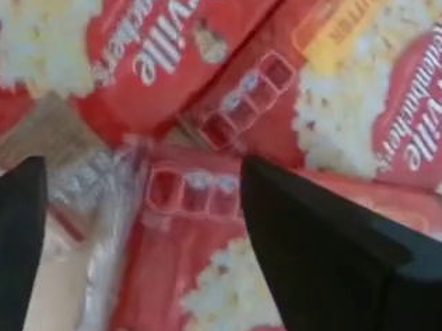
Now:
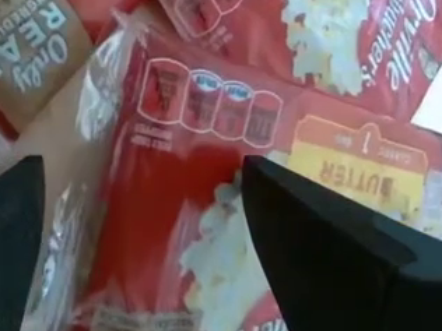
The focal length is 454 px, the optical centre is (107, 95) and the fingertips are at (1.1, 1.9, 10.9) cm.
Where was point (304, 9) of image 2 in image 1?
[314, 116]
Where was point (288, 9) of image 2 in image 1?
[299, 119]
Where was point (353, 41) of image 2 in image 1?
[366, 134]
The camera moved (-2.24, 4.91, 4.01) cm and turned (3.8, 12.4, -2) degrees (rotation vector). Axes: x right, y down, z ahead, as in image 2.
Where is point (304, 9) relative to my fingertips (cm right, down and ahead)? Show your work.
In image 1: (314, 116)
Lens distortion: small
With the camera's turn undone = (314, 116) rotated by (-3.8, -12.4, 2) degrees = (204, 149)
Disparity in y = 149 − 9 = 140 px
Pixels from centre = 149 − 95 = 54 px
Depth = (focal length × move down − pixels from centre × move ahead) / disparity = (454 × 4.91 − 54 × 4.01) / 140 = (2229.14 − 216.54) / 140 = 2012.6 / 140 = 14.4 cm
Right of the camera = (x − centre x) × depth / focal length = (304 − 107) × 14.4 / 454 = 6.2 cm
Down from the camera = (y − centre y) × depth / focal length = (9 − 95) × 14.4 / 454 = -2.7 cm
Offset = (right, down, depth) − fingertips = (6.2, -2.7, 14.4) − (1.1, 1.9, 10.9) = (5.1, -4.6, 3.5) cm
Is that point where the fingertips would close? no
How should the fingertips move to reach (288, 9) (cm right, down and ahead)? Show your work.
In image 1: (299, 119)
Lens distortion: small
With the camera's turn undone = (299, 119) rotated by (-3.8, -12.4, 2) degrees = (191, 152)
Disparity in y = 152 − 9 = 143 px
Pixels from centre = 152 − 95 = 57 px
Depth = (focal length × move down − pixels from centre × move ahead) / disparity = (454 × 4.91 − 57 × 4.01) / 143 = (2229.14 − 228.57) / 143 = 2000.57 / 143 = 14.0 cm
Right of the camera = (x − centre x) × depth / focal length = (288 − 107) × 14.0 / 454 = 5.6 cm
Down from the camera = (y − centre y) × depth / focal length = (9 − 95) × 14.0 / 454 = -2.7 cm
Offset = (right, down, depth) − fingertips = (5.6, -2.7, 14.0) − (1.1, 1.9, 10.9) = (4.5, -4.6, 3.1) cm
Is that point where the fingertips would close? no
